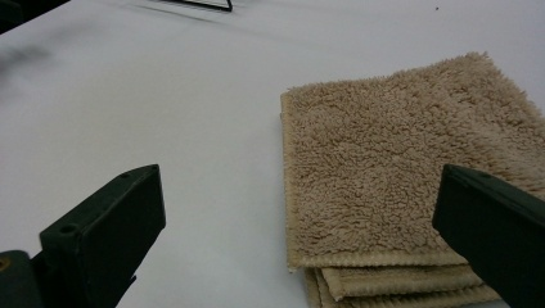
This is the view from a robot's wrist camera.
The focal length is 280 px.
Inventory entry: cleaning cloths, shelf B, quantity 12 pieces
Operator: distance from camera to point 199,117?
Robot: 21.8 centimetres.
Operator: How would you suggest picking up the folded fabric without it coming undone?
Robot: Grip all of its layers together and lift it gently.
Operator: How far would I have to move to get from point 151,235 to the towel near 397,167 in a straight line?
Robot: 11.2 centimetres.
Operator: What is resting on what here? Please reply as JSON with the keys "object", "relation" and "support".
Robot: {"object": "folded towel", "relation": "on", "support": "white surface"}
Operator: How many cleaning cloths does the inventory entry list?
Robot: The entry lists 12 pieces.
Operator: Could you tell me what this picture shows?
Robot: A folded cloth lies on a plain white surface, with the dark fingers of a gripper reaching in at the lower edges.
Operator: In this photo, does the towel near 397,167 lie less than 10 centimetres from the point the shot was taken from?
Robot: No.
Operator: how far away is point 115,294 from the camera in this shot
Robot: 6.6 centimetres.
